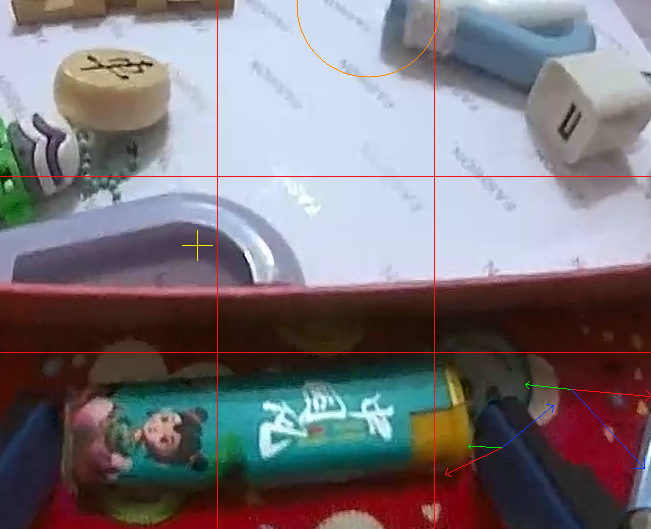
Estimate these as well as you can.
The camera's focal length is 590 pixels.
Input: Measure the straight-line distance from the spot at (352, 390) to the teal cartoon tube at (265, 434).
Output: Just about 1.9cm.
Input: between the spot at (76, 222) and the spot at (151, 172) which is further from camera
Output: The spot at (151, 172), it's more distant.
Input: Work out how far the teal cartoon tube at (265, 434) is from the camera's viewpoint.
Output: Roughly 10.7cm from the viewpoint.
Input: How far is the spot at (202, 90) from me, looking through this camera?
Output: The camera is 16.0cm from the spot at (202, 90).
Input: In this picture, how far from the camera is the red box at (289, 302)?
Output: 10.4cm from the camera.
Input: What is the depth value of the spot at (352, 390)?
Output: Its depth is about 11.3cm.
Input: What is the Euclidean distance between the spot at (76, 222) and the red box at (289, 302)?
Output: Approximately 5.1cm.
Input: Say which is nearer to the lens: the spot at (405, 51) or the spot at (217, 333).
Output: The spot at (217, 333), I think.
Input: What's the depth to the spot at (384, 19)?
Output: Roughly 18.5cm.
